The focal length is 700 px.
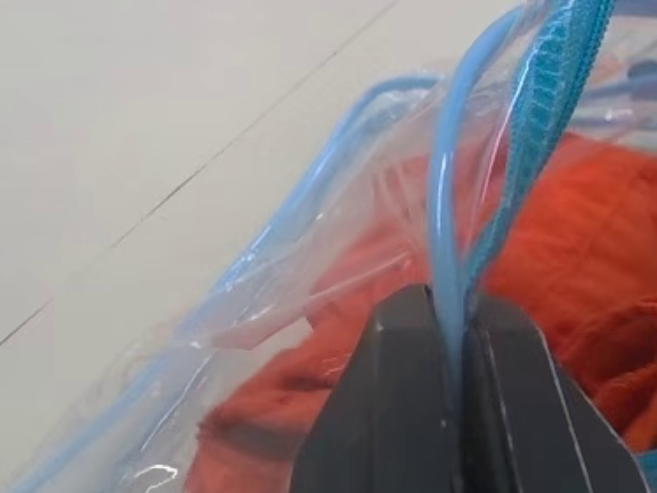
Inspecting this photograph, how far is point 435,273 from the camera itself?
0.084 meters

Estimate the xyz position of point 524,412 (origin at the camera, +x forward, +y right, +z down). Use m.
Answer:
(0.065, 0.019, 0.016)

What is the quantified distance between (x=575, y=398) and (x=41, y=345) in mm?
269

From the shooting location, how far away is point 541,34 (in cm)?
9.3

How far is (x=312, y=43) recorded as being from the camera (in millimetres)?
389

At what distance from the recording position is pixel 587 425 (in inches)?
2.54

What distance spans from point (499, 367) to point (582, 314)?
7.8cm

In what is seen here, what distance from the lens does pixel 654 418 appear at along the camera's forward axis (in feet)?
0.365

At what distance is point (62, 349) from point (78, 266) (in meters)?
0.046

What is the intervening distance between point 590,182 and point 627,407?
0.072 meters

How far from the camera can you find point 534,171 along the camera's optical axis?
0.090m

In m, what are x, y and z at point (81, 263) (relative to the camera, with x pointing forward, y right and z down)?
(0.322, -0.110, 0.008)

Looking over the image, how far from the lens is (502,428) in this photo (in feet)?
0.209

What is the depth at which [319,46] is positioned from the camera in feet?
1.263

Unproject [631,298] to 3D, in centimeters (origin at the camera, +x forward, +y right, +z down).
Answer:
(14.7, 6.7, 1.1)

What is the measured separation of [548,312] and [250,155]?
222mm

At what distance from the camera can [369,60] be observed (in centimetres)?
36.5
